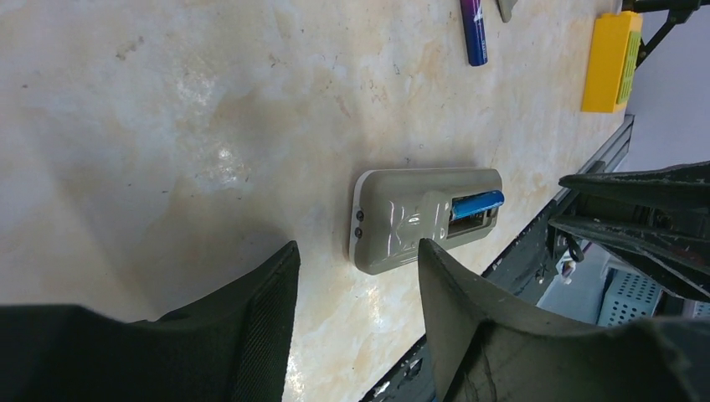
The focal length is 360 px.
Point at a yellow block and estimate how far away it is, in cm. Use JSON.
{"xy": [617, 27], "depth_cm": 37.1}
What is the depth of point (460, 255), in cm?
26.8
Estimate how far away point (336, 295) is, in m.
0.179
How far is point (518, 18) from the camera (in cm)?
25.5
